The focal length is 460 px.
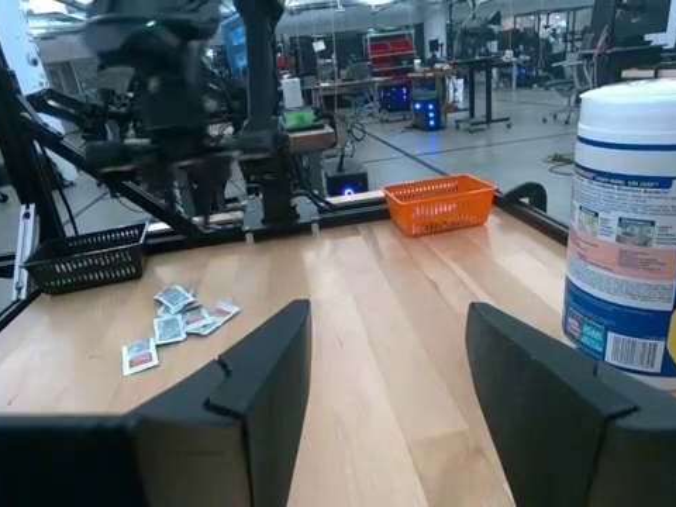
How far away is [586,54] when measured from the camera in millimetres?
3125

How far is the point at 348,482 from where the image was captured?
0.29 metres

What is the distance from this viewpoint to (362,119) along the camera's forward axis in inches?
181.06

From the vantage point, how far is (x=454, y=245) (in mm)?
625

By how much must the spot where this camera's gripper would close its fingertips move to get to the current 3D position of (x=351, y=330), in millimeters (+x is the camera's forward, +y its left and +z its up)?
(347, -1, -57)

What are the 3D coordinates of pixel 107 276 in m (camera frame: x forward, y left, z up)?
(0.637, 0.318, -0.032)

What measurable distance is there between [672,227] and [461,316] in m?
0.21

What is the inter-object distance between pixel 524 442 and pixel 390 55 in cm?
477.3

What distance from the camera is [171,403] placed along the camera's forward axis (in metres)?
0.06

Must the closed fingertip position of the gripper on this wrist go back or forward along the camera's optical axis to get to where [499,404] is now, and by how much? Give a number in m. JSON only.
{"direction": "back", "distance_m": 0.022}

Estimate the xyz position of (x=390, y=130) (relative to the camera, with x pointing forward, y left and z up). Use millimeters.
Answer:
(4783, -551, 1285)

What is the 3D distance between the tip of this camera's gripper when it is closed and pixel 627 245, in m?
0.27

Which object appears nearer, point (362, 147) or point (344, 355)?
point (344, 355)

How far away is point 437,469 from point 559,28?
16.720 ft

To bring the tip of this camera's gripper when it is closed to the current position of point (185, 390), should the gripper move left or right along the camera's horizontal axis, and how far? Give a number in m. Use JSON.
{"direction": "left", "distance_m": 0.034}

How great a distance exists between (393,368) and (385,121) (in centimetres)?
464.3

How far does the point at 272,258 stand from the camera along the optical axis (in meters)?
0.66

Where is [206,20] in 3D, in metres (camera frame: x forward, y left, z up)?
(0.468, 0.134, 0.238)

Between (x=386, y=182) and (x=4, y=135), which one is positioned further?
(x=386, y=182)

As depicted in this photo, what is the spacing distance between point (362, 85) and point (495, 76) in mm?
1465

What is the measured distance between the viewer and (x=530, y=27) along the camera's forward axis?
4.38 meters

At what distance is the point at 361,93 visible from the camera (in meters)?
4.54

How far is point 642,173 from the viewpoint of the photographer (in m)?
0.28

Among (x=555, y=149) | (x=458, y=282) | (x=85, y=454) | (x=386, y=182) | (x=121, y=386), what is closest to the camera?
(x=85, y=454)

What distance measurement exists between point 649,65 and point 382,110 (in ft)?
7.74

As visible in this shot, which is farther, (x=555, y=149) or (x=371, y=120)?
(x=371, y=120)

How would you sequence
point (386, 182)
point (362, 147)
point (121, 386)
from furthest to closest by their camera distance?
point (362, 147) → point (386, 182) → point (121, 386)
